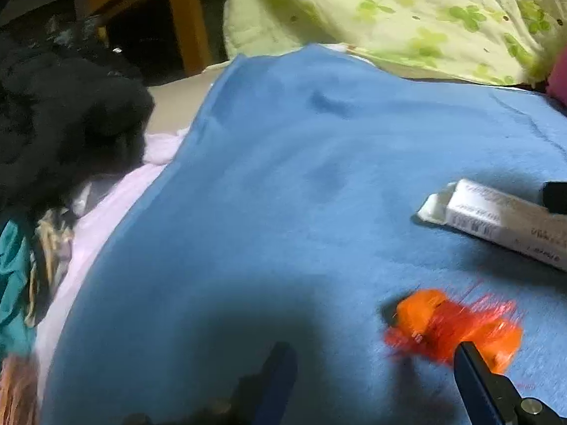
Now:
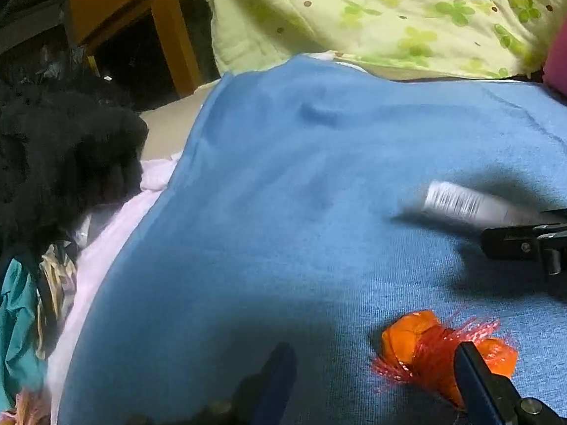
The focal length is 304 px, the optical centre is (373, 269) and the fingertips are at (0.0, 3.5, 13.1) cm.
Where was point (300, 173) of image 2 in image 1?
[311, 156]
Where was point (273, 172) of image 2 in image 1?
[284, 154]
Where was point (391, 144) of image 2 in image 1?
[401, 136]
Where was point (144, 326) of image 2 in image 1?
[143, 296]
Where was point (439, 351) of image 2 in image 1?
[451, 325]
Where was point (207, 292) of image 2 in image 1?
[212, 265]
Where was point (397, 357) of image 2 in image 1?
[410, 327]
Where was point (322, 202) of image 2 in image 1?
[333, 184]
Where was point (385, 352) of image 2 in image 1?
[397, 323]
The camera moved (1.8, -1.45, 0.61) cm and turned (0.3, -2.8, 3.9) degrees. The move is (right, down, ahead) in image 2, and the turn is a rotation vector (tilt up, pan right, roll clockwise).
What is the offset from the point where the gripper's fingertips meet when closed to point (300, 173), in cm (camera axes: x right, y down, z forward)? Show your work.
Same point in image 1: (311, 156)
Lens distortion: small
With the camera's turn undone = (311, 156) rotated by (-0.3, 2.8, -3.9) degrees = (319, 163)
Shift in x = 319 - 300 = 19 px
Pixels from centre = 319 - 373 = -54 px
Depth = (focal length * move right - pixels from centre * move ahead) / shift = (304 * 1.8 - (-54) * 0.61) / 19 = (547.2 - (-32.94)) / 19 = 580.14 / 19 = 30.5 cm
Right of the camera: about -7.7 cm
Down from the camera: about -10.2 cm
Offset = (right, down, depth) - fingertips = (-7.7, -10.2, 30.5) - (0.0, 3.5, 13.1) = (-7.7, -13.7, 17.4) cm
Between the fingers? no
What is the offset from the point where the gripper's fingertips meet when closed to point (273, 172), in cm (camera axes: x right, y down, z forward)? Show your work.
Same point in image 1: (284, 154)
Lens distortion: too large to triangulate
Depth by eye: about 32.5 cm
Right of the camera: about -11.5 cm
Down from the camera: about -11.2 cm
Offset = (right, down, depth) - fingertips = (-11.5, -11.2, 32.5) - (0.0, 3.5, 13.1) = (-11.5, -14.7, 19.4) cm
Between the fingers? no
